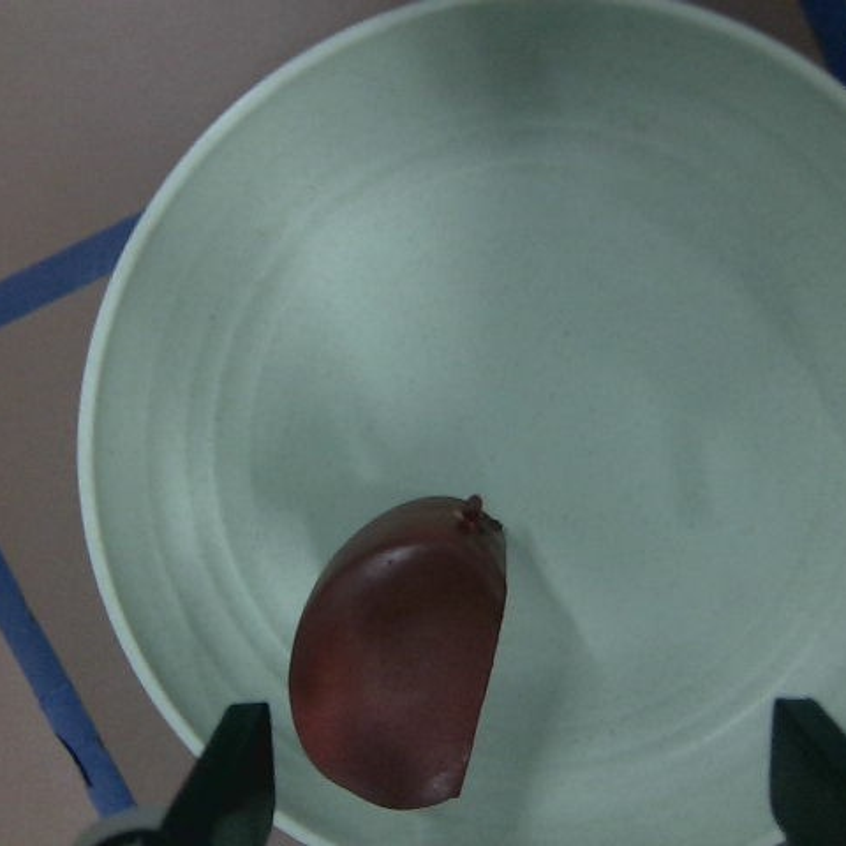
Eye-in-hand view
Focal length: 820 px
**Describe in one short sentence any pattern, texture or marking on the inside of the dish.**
It has faint concentric rings and fine speckles.

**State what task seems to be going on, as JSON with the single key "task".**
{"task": "picking up a dark red object from a plate or placing it there"}

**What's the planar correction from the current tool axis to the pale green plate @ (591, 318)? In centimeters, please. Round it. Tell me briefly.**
About 2 cm to the right and 8 cm up.

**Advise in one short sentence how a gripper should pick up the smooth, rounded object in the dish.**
Close the jaws gently around its sides, since its smooth, curved surface could slip.

